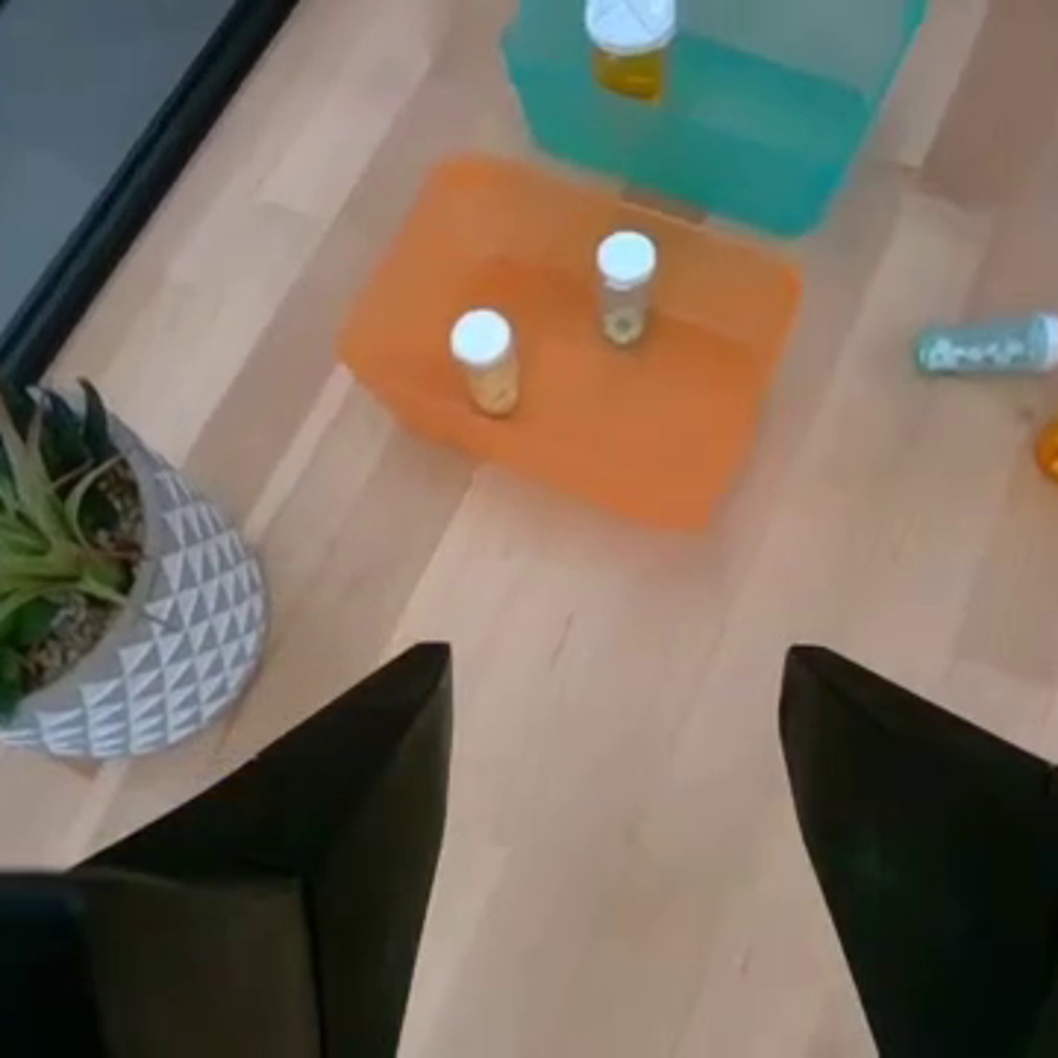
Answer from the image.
Vertical direction of the teal bin at 745,142 from the orange bin at 627,430 in the frame: up
The move from the round white cap at 627,251 to the teal bin at 745,142 in camera left/right, up/down and forward/back is 58 mm to the right, 57 mm up and 17 mm forward.
